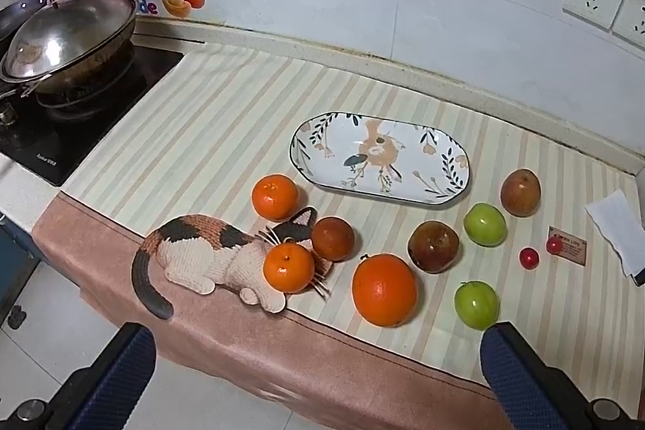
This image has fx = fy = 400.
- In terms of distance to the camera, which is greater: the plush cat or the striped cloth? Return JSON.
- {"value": "striped cloth"}
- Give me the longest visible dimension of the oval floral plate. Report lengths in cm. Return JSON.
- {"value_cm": 28.0}
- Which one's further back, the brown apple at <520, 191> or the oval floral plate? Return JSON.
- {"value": "oval floral plate"}
